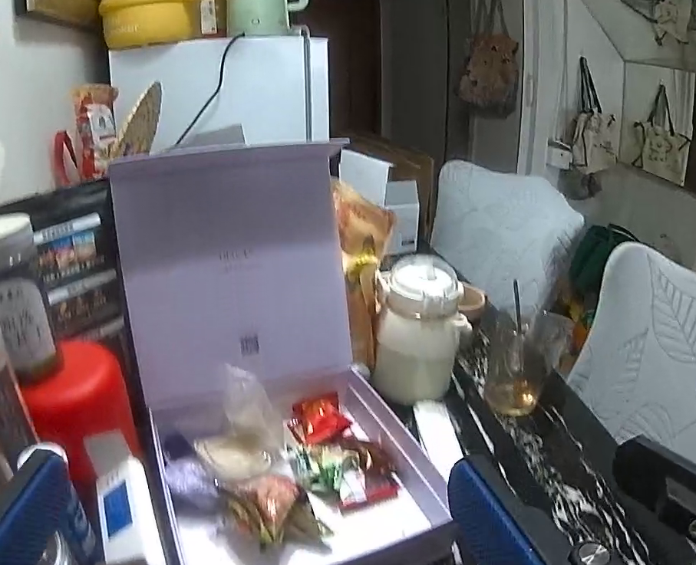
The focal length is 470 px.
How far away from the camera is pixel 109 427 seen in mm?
305

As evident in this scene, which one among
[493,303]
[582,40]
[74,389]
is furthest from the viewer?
[582,40]

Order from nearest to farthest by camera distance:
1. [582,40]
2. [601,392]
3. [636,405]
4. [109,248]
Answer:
[109,248], [636,405], [601,392], [582,40]

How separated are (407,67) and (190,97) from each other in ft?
9.557

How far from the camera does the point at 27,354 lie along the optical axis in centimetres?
27.0

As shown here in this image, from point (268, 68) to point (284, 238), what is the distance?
0.706 meters

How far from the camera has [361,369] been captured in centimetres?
52.4

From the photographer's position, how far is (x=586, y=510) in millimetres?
397

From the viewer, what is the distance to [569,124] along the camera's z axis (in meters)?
1.948

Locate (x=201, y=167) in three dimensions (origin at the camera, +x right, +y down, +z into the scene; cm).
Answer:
(-13.6, -11.2, 42.6)

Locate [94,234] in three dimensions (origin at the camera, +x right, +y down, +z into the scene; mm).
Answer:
(-229, -47, 385)

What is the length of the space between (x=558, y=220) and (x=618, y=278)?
0.170 m

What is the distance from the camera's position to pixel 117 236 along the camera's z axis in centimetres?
39.8

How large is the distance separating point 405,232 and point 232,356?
0.604 meters

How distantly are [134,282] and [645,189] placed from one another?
2530mm

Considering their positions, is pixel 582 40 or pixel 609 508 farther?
pixel 582 40

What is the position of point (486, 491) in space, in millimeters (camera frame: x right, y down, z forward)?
(32, 45, 94)

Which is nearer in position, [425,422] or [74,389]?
[74,389]

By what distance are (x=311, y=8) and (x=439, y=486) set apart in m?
3.945

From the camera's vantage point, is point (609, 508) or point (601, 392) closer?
point (609, 508)

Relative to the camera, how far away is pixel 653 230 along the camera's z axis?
208.8cm

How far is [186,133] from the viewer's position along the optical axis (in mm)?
1005

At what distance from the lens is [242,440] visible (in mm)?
421
